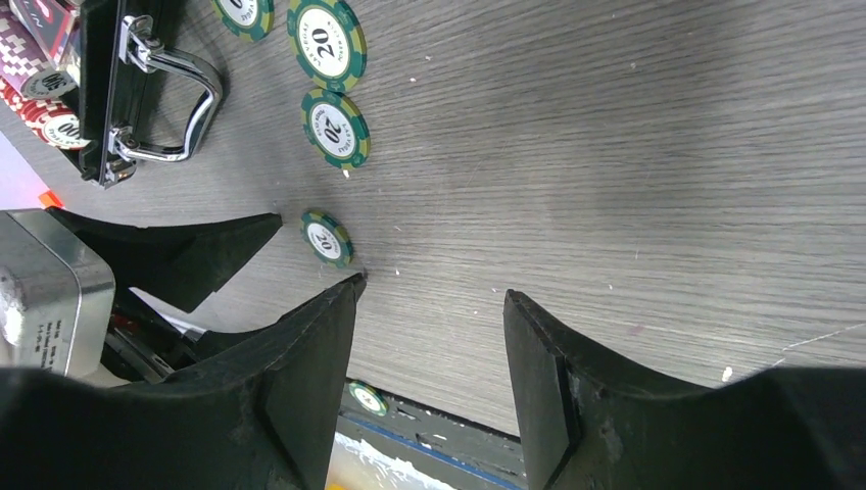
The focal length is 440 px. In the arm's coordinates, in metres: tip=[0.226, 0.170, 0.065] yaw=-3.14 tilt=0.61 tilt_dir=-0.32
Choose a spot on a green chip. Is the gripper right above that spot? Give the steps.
Green chip: at (329, 45)
Going straight down, the gripper lands at: (500, 217)
Gap right in the picture ≈ -0.080 m
Gap up in the picture ≈ 0.057 m
Picture right, in the arm's axes = (cos(yaw), sin(yaw)) = (cos(-3.14), sin(-3.14)) = (-1.000, -0.002)
Picture up, in the arm's axes = (-sin(yaw), cos(yaw)) = (0.002, -1.000)
Move = gap right × picture right + gap up × picture up = -0.080 × (-1.000, -0.002) + 0.057 × (0.002, -1.000) = (0.080, -0.057) m
Target = tip + move = (0.226, 0.170) + (0.080, -0.057) = (0.306, 0.113) m
Distance to move = √(0.080² + (-0.057)²) = 0.098 m
Lined up (within 0.02 m)? 0.098 ≥ 0.02, so no
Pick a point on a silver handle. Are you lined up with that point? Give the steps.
Silver handle: at (142, 51)
Going straight down, the gripper lands at: (500, 217)
Gap right in the picture ≈ -0.169 m
Gap up in the picture ≈ 0.047 m
Picture right, in the arm's axes = (cos(yaw), sin(yaw)) = (cos(-3.14), sin(-3.14)) = (-1.000, -0.002)
Picture up, in the arm's axes = (-sin(yaw), cos(yaw)) = (0.002, -1.000)
Move = gap right × picture right + gap up × picture up = -0.169 × (-1.000, -0.002) + 0.047 × (0.002, -1.000) = (0.169, -0.047) m
Target = tip + move = (0.226, 0.170) + (0.169, -0.047) = (0.395, 0.123) m
Distance to move = √(0.169² + (-0.047)²) = 0.175 m
Lined up (within 0.02 m)? 0.175 ≥ 0.02, so no
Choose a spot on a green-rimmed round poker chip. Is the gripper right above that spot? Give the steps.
Green-rimmed round poker chip: at (365, 395)
Going straight down, the gripper lands at: (500, 217)
Gap right in the picture ≈ -0.104 m
Gap up in the picture ≈ -0.232 m
Picture right, in the arm's axes = (cos(yaw), sin(yaw)) = (cos(-3.14), sin(-3.14)) = (-1.000, -0.002)
Picture up, in the arm's axes = (-sin(yaw), cos(yaw)) = (0.002, -1.000)
Move = gap right × picture right + gap up × picture up = -0.104 × (-1.000, -0.002) + (-0.232) × (0.002, -1.000) = (0.104, 0.232) m
Target = tip + move = (0.226, 0.170) + (0.104, 0.232) = (0.330, 0.402) m
Distance to move = √(0.104² + 0.232²) = 0.254 m
Lined up (within 0.02 m)? 0.254 ≥ 0.02, so no
